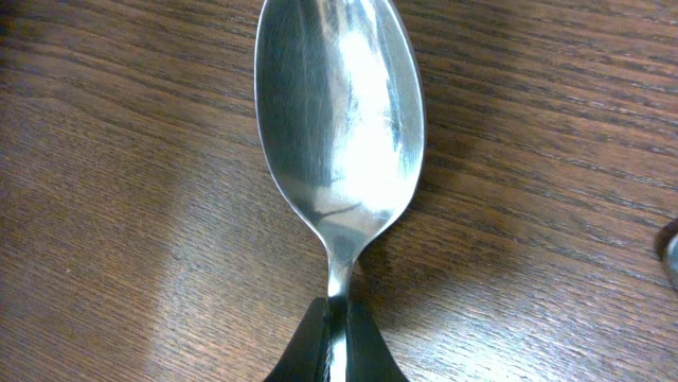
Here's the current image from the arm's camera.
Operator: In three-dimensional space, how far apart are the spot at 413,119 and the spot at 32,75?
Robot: 13 centimetres.
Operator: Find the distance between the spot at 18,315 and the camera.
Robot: 13 centimetres.
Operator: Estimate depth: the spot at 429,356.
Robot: 9 centimetres.
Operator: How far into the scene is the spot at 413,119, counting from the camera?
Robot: 8 centimetres.
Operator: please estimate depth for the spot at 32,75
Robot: 11 centimetres.
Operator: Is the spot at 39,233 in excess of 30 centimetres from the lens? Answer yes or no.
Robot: No.
